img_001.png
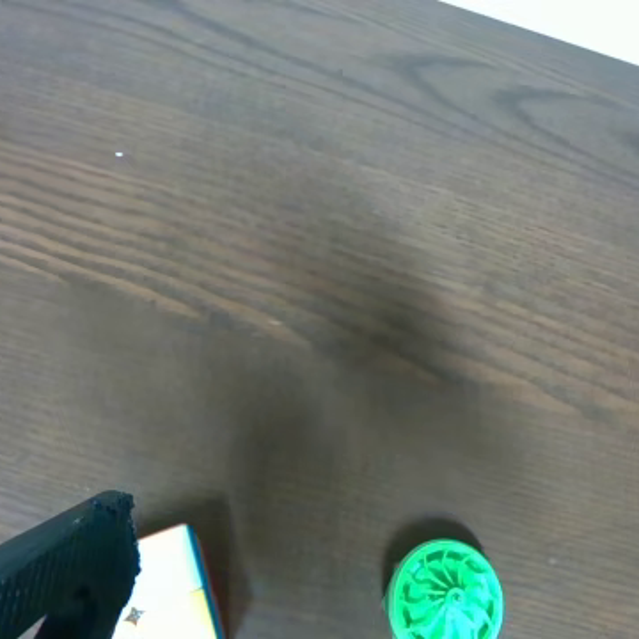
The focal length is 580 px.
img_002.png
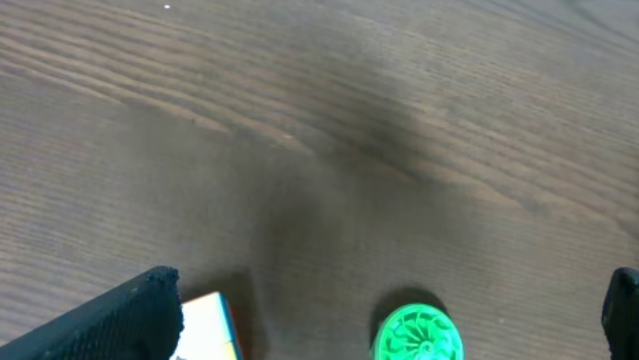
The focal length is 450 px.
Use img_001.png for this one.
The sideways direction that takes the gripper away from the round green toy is left.
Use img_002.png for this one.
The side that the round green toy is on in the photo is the right.
